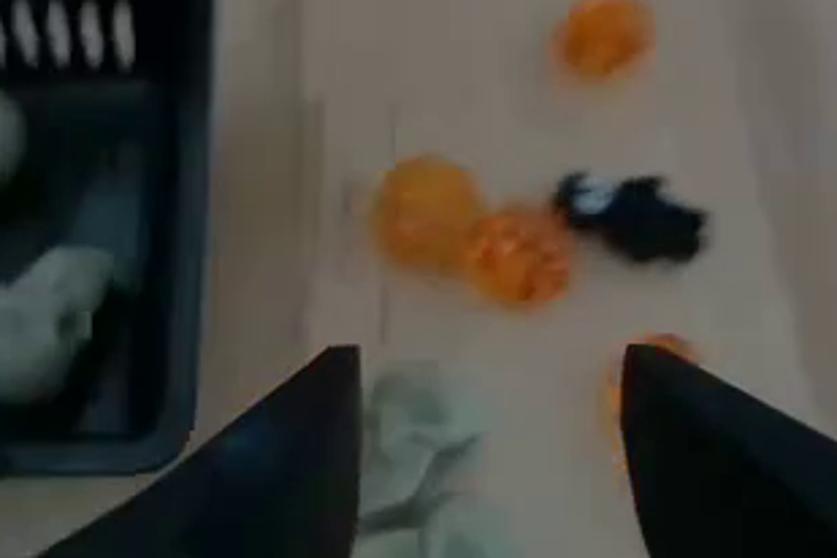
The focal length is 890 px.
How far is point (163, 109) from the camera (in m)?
0.198
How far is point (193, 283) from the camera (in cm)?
13.1
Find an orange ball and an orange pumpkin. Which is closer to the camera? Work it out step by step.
Orange ball: at (429, 209), depth ≈ 18.7 cm
Orange pumpkin: at (608, 23), depth ≈ 21.7 cm
Compare the depths: 18.7 < 21.7
Answer: orange ball
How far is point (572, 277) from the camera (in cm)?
19.6
